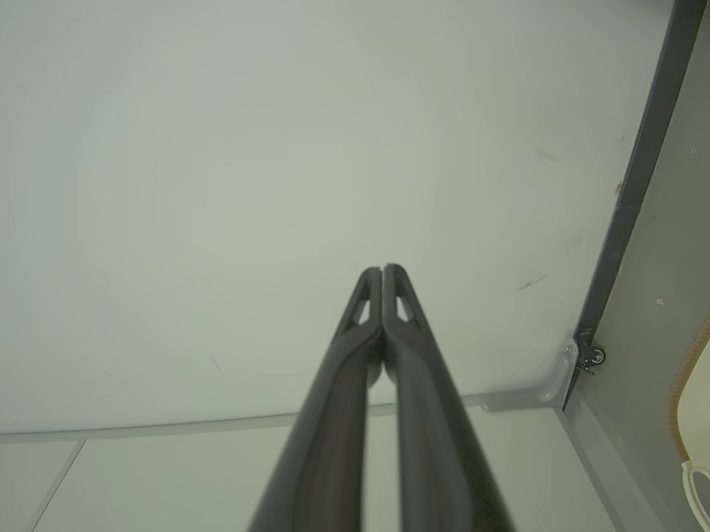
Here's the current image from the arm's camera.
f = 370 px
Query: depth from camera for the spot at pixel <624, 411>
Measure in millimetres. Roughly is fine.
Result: 722
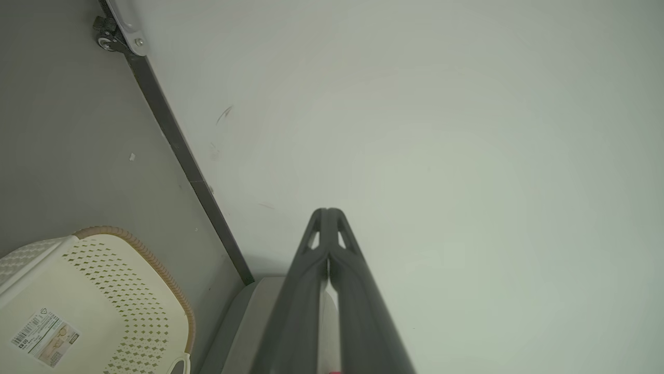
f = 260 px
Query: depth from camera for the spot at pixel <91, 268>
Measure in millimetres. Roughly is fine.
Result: 390
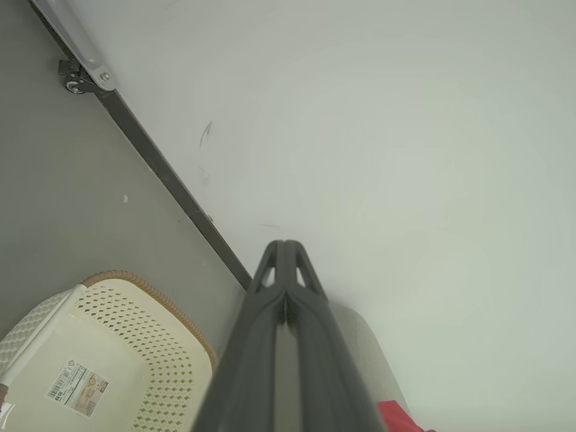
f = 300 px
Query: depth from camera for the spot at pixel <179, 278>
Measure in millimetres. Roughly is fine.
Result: 666
